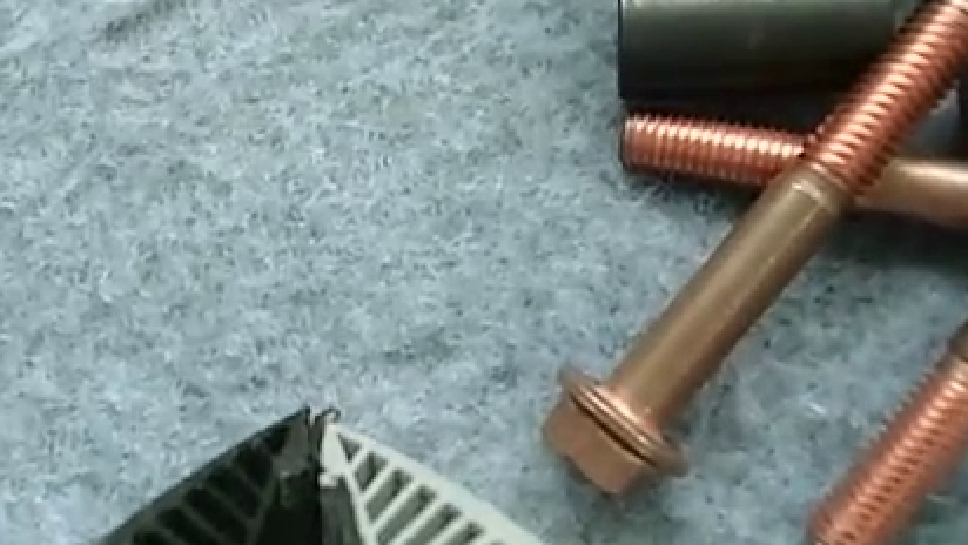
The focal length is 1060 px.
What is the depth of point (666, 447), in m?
0.13
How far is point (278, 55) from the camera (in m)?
0.17
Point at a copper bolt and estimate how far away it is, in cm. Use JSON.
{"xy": [605, 426], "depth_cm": 13.3}
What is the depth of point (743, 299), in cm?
13.5
